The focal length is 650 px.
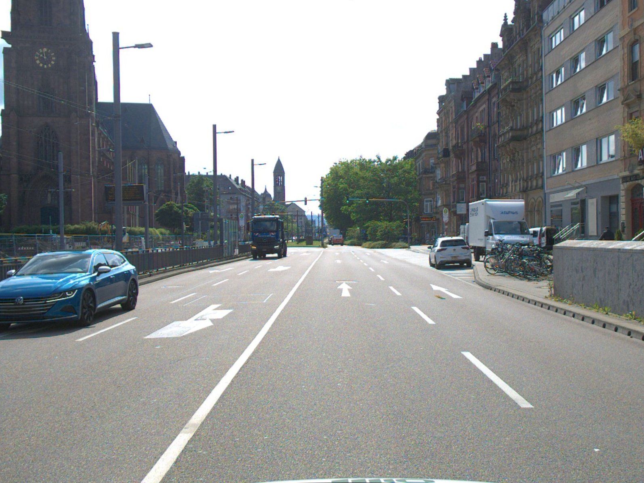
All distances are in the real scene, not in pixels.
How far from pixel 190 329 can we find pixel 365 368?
4.98m

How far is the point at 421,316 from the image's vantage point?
43.8ft

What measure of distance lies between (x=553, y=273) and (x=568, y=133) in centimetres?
3204

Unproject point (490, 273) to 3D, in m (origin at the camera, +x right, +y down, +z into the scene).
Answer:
(6.71, 1.22, 25.71)

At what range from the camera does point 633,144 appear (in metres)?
32.7

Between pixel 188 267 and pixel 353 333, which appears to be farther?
pixel 188 267

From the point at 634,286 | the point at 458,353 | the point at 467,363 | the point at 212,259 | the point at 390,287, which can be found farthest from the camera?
the point at 212,259

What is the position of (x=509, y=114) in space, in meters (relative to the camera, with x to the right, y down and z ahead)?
(17.07, -10.99, 58.39)

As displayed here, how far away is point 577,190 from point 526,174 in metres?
11.6

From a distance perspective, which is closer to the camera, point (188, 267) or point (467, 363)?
point (467, 363)

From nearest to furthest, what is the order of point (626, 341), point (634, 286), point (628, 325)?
1. point (626, 341)
2. point (628, 325)
3. point (634, 286)

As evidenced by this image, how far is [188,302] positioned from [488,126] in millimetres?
55184

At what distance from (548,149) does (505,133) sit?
8.05 m

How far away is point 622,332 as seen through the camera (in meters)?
10.9

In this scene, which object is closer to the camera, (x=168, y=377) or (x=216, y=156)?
(x=168, y=377)

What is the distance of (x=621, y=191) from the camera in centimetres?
3661

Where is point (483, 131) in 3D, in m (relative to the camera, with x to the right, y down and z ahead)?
(17.19, -11.25, 68.66)

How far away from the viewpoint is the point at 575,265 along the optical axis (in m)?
14.5

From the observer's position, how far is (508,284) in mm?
21049

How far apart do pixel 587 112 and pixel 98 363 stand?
39396mm

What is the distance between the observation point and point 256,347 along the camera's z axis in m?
9.67

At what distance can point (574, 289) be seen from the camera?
578 inches

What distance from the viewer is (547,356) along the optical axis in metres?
8.82
